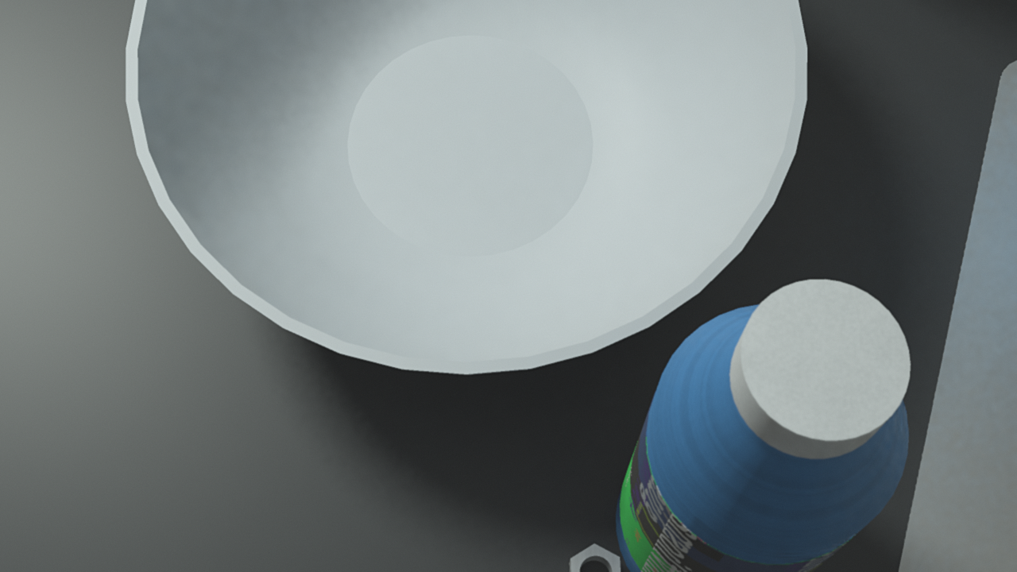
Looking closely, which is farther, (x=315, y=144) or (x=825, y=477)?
(x=315, y=144)

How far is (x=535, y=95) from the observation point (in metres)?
0.44

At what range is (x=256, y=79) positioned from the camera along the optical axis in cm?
42.1

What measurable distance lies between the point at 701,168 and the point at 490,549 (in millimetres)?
118

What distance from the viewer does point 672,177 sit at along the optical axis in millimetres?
415

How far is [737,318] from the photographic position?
0.984 ft

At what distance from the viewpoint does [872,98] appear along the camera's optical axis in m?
0.44

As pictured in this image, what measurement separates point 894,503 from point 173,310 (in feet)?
0.67

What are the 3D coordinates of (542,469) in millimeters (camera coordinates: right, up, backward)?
(9, -50, -401)

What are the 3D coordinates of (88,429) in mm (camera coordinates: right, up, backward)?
(-114, -39, -404)

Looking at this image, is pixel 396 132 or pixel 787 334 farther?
pixel 396 132

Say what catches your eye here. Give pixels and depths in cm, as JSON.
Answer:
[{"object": "bottle", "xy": [770, 436], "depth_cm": 26.6}]

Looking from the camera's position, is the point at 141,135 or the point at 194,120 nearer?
the point at 141,135

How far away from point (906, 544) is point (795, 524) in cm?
11.9

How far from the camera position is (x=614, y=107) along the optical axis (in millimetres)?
434

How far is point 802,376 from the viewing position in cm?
26.1

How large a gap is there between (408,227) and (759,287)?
0.332 feet

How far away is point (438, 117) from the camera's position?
0.43 metres
